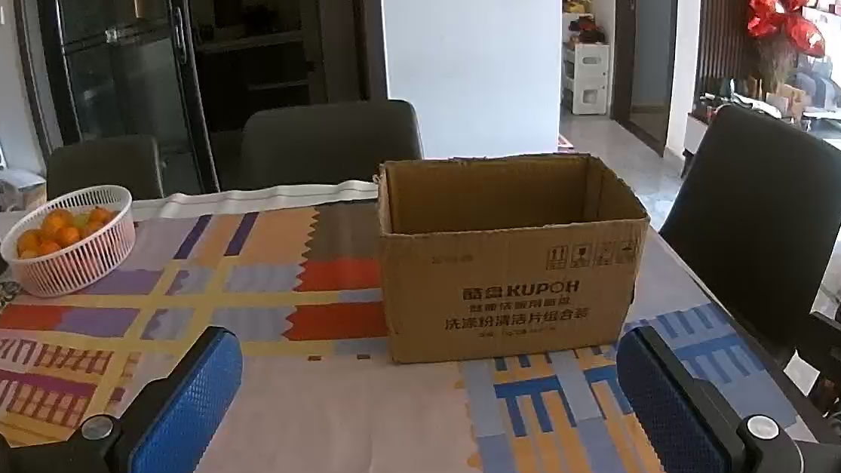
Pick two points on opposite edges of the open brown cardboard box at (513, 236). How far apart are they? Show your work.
Actual size ≈ 20.5 cm
Edge pixels: (510, 156), (519, 354)
Apparent size = sqrt((519 - 510)^2 + (354 - 156)^2) = 198 px
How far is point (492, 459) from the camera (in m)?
0.326
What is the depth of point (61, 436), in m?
0.308
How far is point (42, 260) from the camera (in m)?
0.474
